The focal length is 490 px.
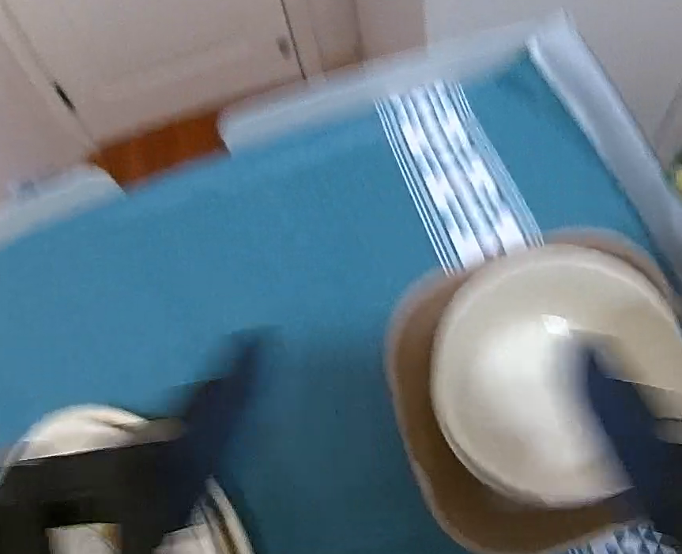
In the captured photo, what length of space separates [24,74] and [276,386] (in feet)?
4.157

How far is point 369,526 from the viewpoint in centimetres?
22.1

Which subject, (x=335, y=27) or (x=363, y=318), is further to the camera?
(x=335, y=27)

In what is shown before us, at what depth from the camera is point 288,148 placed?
1.083ft

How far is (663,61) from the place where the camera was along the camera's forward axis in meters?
0.494

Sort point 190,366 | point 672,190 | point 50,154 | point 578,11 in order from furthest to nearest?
point 50,154
point 578,11
point 190,366
point 672,190

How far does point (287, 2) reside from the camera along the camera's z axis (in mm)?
1081

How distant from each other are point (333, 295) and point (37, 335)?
0.736ft

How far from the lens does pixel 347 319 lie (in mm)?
271

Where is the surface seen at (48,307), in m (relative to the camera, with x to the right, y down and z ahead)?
(-0.217, 0.028, 0.312)

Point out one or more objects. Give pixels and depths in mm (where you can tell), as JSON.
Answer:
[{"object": "blue-clothed table", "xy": [303, 281], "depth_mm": 286}, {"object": "tan handled dish", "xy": [501, 518]}, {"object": "cream bowl", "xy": [548, 376]}]

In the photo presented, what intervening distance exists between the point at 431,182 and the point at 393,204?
0.093 feet

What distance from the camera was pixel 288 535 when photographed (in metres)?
0.224

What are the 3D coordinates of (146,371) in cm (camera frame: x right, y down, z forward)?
(-12.0, 5.9, 27.8)

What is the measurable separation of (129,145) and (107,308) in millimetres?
1246

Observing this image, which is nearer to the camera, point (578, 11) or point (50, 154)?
point (578, 11)

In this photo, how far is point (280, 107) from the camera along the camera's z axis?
0.319m

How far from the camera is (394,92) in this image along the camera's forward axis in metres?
0.329
